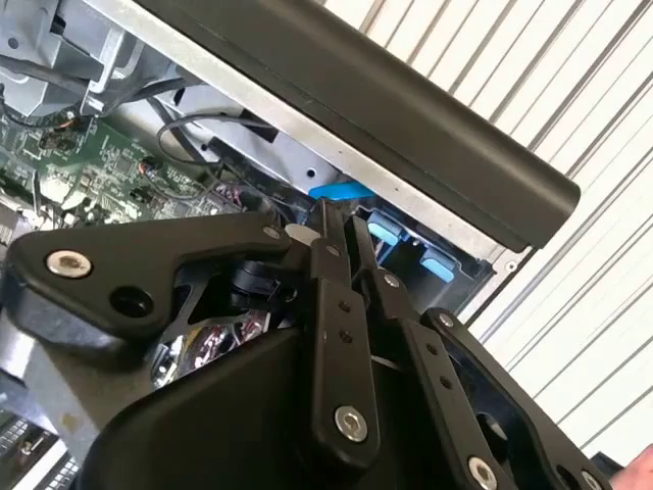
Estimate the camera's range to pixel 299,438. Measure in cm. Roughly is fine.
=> 7 centimeters
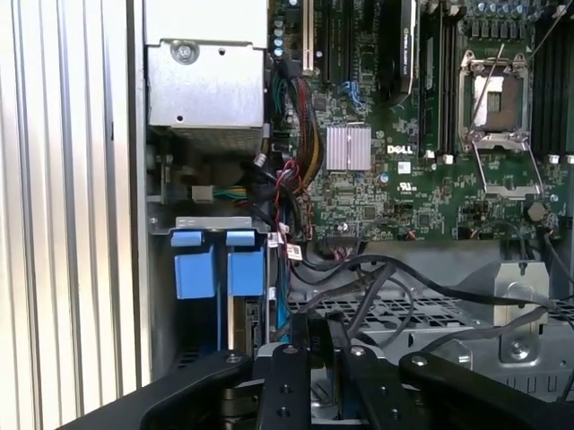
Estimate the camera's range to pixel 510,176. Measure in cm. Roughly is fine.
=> 37 centimeters
